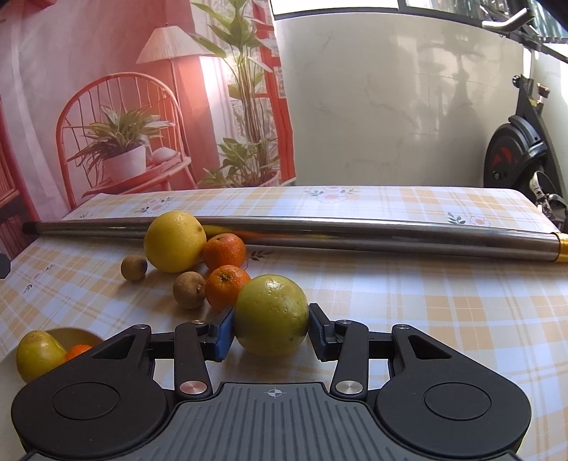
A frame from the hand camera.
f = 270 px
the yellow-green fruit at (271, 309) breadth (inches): 1.4
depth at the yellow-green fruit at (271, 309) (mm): 119
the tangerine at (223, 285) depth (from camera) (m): 0.180
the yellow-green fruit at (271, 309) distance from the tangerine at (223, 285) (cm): 7.0
